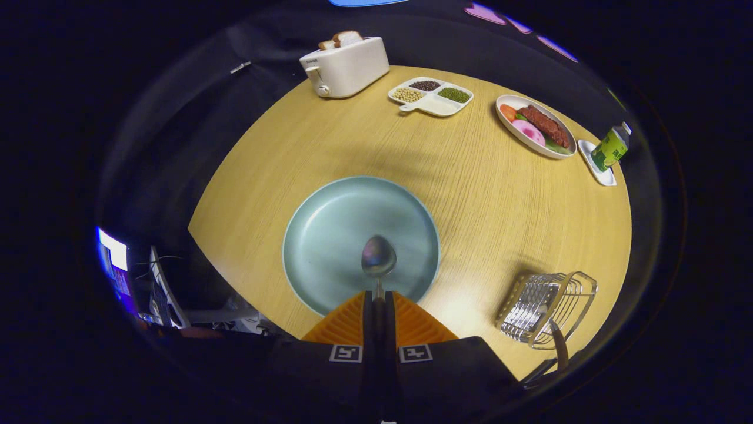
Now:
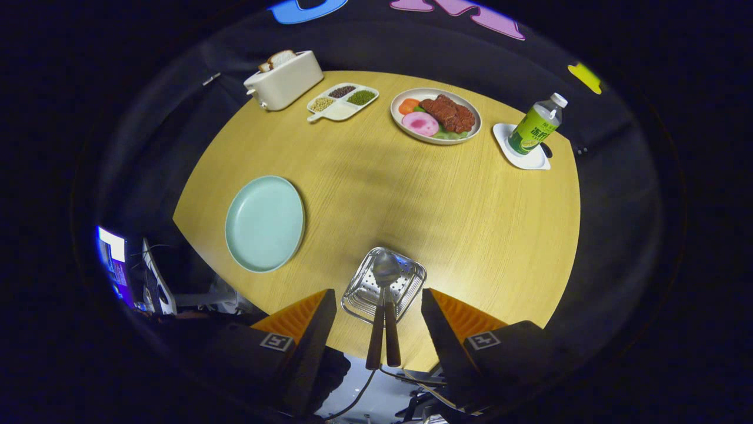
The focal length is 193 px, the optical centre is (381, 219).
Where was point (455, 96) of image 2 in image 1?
[543, 109]
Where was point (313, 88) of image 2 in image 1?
[380, 80]
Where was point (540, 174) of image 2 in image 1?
[611, 190]
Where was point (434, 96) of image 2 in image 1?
[525, 106]
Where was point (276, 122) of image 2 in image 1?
[342, 111]
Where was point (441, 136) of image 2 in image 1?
[553, 150]
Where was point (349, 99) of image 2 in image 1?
[441, 94]
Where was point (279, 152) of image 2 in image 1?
[361, 146]
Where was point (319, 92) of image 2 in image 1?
[393, 83]
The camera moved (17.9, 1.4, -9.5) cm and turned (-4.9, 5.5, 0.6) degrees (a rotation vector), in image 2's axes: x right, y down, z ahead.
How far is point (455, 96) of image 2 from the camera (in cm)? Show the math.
In image 1: (543, 109)
Lens distortion: too large to triangulate
Estimated depth ≈ 36.1 cm
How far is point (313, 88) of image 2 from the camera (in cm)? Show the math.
In image 1: (380, 80)
Lens distortion: too large to triangulate
Estimated depth ≈ 45.3 cm
